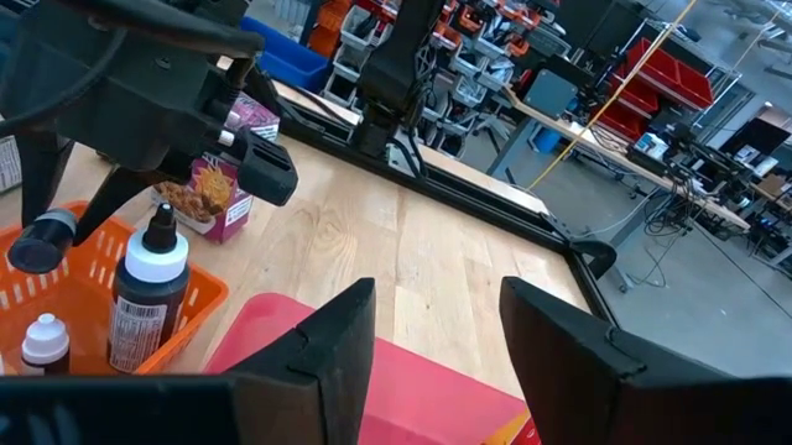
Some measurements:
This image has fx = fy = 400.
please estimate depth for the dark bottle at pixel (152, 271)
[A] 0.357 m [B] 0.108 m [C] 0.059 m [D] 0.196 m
[D]
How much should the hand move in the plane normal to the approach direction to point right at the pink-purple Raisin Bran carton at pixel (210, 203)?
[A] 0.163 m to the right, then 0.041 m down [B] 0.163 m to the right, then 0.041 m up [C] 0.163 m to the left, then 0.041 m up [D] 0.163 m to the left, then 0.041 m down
[D]
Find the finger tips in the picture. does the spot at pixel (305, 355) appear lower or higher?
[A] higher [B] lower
[B]
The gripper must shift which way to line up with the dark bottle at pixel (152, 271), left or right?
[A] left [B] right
[A]
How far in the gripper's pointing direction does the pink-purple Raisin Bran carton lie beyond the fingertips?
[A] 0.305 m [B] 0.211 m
[B]
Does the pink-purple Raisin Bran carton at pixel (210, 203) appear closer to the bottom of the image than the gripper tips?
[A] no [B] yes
[A]
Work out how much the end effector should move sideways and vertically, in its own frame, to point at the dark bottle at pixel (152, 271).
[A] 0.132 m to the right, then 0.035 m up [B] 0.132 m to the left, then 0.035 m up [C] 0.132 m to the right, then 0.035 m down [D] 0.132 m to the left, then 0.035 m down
[D]
